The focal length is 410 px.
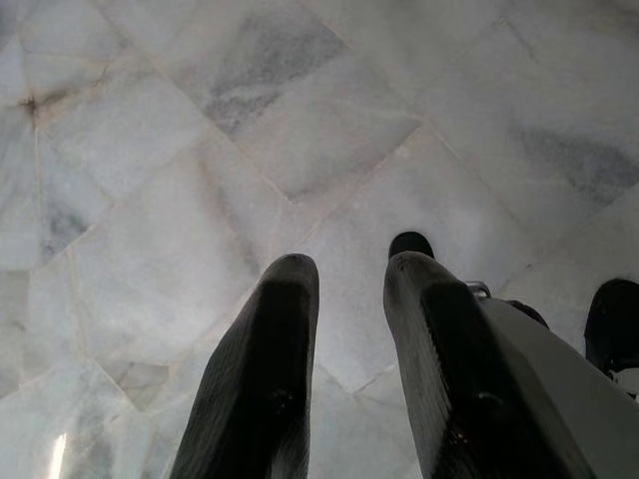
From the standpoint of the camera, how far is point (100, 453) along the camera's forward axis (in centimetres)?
72.8

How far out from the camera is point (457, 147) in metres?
0.62

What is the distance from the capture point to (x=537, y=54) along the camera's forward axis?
1.986 ft

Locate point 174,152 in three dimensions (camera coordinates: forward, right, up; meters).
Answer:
(0.700, -0.257, 0.153)

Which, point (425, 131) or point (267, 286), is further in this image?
point (425, 131)

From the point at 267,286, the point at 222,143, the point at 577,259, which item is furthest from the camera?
the point at 222,143

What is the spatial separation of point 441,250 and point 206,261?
387 mm

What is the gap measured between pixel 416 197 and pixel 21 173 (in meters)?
0.72

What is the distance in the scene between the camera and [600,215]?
1.935 ft

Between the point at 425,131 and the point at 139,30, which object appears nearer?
the point at 425,131

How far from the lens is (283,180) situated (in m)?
0.67

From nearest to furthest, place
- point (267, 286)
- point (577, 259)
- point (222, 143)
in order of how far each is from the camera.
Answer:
1. point (267, 286)
2. point (577, 259)
3. point (222, 143)

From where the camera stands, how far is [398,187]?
2.079 ft

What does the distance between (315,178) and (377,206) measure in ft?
0.36

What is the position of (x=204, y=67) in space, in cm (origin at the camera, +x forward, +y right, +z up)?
(69.2, -20.4, 29.7)

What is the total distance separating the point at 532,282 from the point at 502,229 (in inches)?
3.59

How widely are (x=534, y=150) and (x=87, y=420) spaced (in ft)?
2.90

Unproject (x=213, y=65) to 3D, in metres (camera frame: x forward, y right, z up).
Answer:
(0.690, -0.188, 0.300)

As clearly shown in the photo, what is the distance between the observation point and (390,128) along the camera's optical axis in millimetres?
637

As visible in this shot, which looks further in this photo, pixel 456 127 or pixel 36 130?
pixel 36 130

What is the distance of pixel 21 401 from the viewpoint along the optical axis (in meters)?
0.75

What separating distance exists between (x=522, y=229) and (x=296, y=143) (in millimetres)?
375

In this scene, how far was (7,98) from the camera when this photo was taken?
0.76 metres
